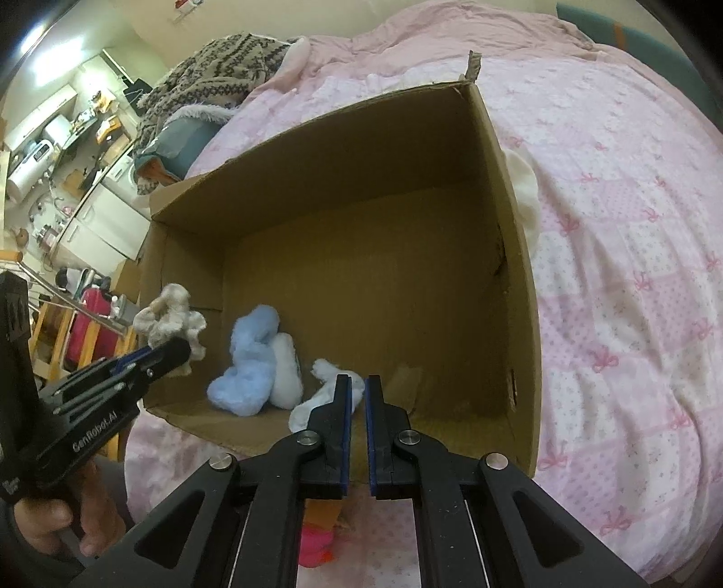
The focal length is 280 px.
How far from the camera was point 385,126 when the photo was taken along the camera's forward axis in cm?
13.5

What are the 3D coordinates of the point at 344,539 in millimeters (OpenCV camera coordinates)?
(-11, 173, 162)

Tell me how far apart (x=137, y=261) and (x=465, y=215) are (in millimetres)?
2813

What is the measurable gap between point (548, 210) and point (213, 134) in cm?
71.7

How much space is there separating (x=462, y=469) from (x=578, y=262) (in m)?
0.224

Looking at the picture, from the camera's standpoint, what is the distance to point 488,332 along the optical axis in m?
0.180

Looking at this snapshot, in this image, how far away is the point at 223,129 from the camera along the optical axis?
1.591 ft

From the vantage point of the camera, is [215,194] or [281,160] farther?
[215,194]

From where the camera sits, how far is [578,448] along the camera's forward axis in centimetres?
12.8

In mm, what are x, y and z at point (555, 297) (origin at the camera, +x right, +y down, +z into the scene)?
(165, -13, 191)

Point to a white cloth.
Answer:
(527, 195)

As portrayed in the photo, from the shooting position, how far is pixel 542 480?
0.126 meters

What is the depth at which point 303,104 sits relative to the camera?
52.2cm

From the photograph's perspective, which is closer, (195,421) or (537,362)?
(537,362)

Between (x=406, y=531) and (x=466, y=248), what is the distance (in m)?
0.210

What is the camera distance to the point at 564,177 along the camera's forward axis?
0.701ft

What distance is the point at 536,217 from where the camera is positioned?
201 millimetres

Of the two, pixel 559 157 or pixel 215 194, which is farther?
pixel 559 157
